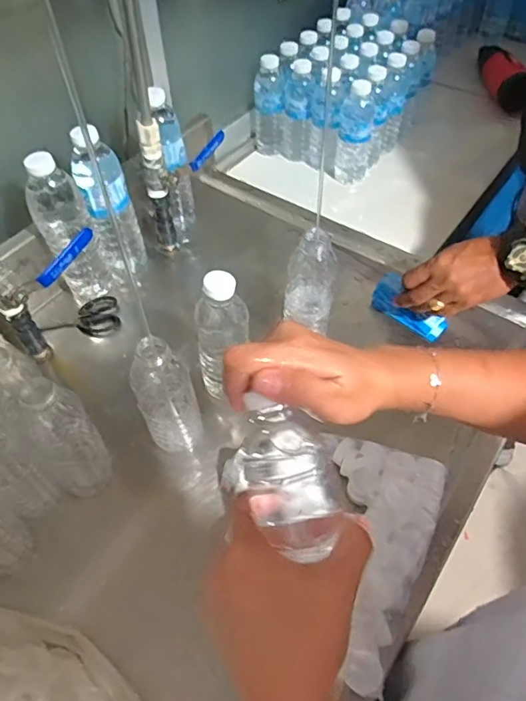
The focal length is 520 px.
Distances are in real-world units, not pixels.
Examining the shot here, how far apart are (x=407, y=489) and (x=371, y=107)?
2.240 feet

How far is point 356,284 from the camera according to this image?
736 millimetres

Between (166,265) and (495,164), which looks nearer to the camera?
(166,265)

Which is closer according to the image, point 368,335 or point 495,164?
point 368,335

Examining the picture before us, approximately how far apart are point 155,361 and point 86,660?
0.27m

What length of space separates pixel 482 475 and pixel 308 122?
665 millimetres

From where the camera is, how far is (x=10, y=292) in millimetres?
558

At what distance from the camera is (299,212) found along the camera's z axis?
2.737 ft

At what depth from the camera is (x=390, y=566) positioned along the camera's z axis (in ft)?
1.56

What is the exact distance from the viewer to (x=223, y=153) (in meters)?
1.00

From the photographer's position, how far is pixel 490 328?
0.70 metres

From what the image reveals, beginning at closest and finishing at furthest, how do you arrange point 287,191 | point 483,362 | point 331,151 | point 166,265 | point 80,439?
1. point 483,362
2. point 80,439
3. point 166,265
4. point 331,151
5. point 287,191

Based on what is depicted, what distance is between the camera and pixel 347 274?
74.4cm

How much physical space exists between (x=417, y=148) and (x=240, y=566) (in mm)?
920

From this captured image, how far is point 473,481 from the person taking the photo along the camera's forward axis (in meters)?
0.54

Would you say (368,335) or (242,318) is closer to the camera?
(242,318)

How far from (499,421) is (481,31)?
1.23m

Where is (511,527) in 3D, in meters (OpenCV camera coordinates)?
(0.695, 0.496, 1.450)

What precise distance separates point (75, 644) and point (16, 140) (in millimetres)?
592

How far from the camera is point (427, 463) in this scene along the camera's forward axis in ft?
1.79

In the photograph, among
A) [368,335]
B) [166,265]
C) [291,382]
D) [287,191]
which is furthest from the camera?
[287,191]

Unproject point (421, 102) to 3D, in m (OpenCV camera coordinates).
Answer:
(0.321, -0.503, 1.050)

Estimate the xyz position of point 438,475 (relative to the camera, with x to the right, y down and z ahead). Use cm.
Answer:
(18.2, 13.0, 53.9)
